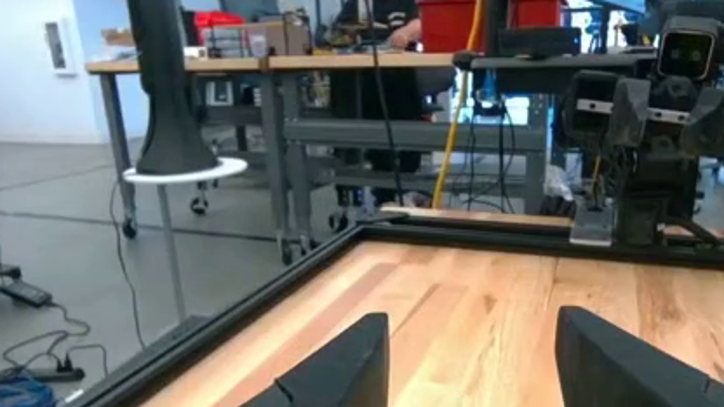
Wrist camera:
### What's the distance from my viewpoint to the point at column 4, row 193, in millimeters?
4409 millimeters

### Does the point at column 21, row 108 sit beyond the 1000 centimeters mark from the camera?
no

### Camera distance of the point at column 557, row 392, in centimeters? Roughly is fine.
41 centimeters

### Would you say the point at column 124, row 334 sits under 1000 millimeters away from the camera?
no

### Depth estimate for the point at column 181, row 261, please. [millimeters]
2986 millimeters

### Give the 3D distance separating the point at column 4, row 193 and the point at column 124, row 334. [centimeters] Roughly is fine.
287 centimeters

